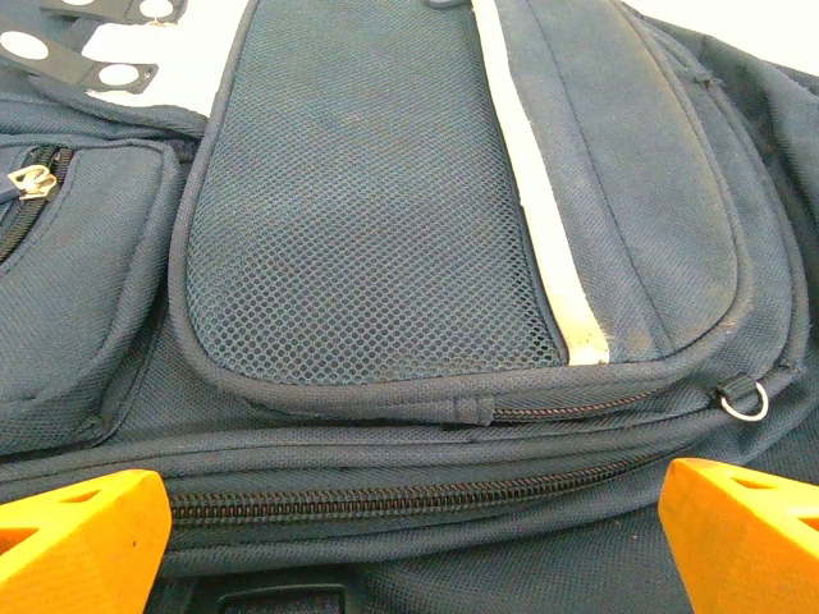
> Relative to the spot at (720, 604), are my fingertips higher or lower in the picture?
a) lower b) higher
b)
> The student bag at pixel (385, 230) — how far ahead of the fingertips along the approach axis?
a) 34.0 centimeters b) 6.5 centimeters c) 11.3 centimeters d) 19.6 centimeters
b)
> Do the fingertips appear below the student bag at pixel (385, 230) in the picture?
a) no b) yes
b)
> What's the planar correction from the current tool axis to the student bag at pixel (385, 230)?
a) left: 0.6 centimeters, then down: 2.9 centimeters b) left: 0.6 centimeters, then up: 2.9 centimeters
b)
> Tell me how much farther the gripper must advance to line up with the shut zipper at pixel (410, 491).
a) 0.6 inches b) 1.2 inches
a)
